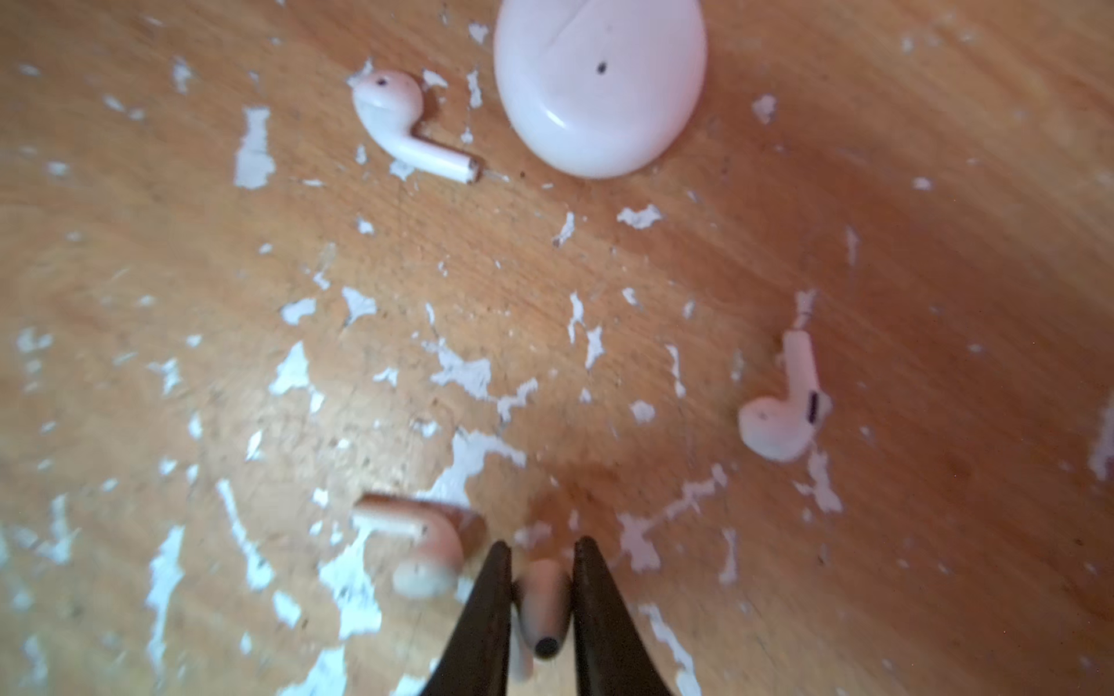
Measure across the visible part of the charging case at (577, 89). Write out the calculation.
Real size: about 4.6 cm
Endpoints: (498, 89), (701, 89)
Size in pixels = 701 - 498 = 203 px
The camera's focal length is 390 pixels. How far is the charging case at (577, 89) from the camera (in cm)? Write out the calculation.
Distance = focal length * real size / size in pixels = 390 * 4.6 / 203 = 8.8 cm
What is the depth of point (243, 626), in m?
0.105
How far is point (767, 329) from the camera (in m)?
0.110
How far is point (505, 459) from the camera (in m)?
0.107
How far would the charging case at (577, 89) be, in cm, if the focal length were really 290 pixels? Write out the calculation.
Distance = focal length * real size / size in pixels = 290 * 4.6 / 203 = 6.6 cm
